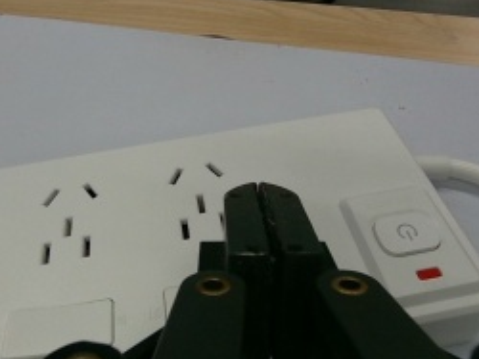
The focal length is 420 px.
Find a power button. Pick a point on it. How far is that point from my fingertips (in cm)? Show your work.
Where the fingertips would meet: pixel (254, 216), depth ≈ 11.2 cm
Power button: pixel (407, 231), depth ≈ 12.2 cm
Ahead = object depth − fingertip depth = 12.2 − 11.2 = 1.0 cm
Right of the fingertips ≈ 4.6 cm
Down from the fingertips ≈ 0.5 cm
Distance = √(ahead² + right² + down²) = √(1.0² + 4.6² + 0.5²) = 4.7 cm
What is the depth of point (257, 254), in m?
0.08
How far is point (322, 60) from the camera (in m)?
0.23
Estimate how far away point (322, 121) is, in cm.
16.0
